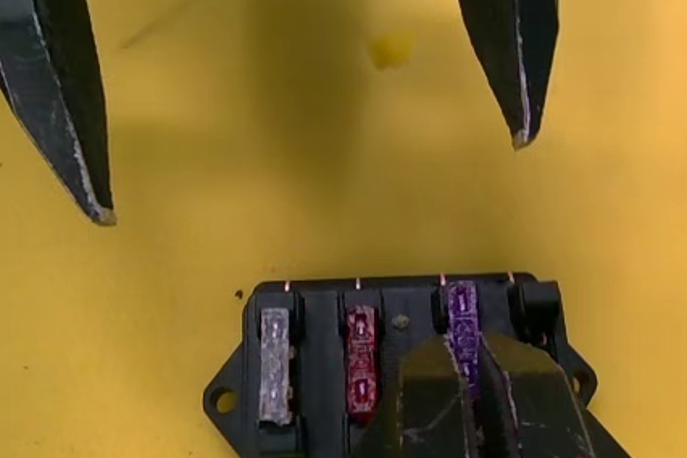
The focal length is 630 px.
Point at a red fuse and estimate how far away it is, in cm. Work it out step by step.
Location: (362, 318)
Edge pixels: (361, 307), (363, 423)
Span in pixels = √((363 - 361)² + (423 - 307)²) = 116 px
Physical span ≈ 2.3 cm
Depth = focal length × physical span / span in pixels = 630 × 2.3 / 116 = 12.5 cm
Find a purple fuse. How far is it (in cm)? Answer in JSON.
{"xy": [465, 334], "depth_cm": 10.4}
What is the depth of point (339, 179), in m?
0.15
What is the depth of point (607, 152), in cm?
15.7
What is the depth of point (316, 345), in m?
0.13
